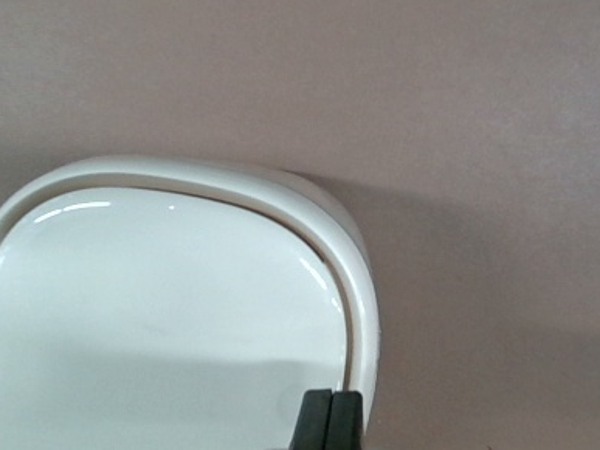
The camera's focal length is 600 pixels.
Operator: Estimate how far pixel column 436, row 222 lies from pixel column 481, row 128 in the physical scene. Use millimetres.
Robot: ~52 millimetres
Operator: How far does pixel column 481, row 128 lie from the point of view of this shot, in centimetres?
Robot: ~28.6 centimetres
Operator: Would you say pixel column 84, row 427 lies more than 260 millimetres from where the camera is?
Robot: no
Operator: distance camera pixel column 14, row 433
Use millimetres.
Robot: ~198 millimetres
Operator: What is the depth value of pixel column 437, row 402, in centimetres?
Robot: ~30.9 centimetres
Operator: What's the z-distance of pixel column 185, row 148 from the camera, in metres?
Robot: ~0.305 metres
